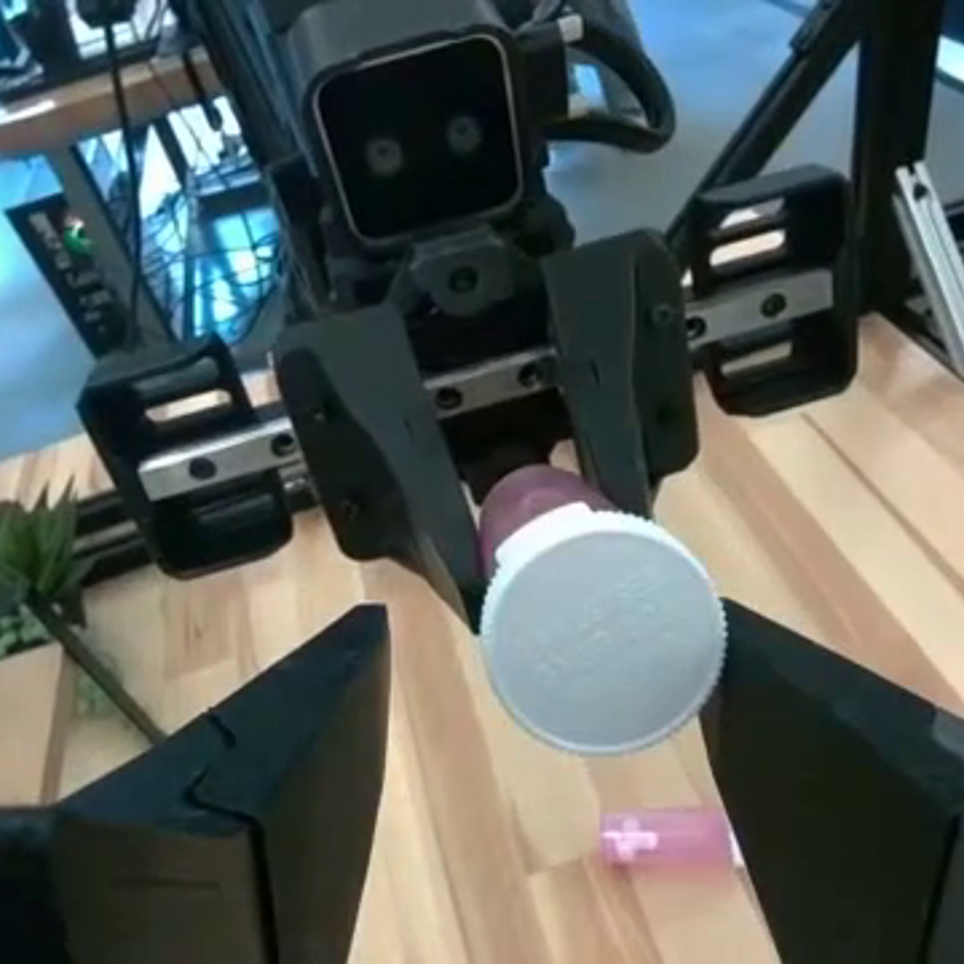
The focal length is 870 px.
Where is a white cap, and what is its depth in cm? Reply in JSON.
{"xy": [601, 617], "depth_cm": 9.0}
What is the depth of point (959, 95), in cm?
276.7
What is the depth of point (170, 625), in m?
0.557
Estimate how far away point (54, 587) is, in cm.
50.6
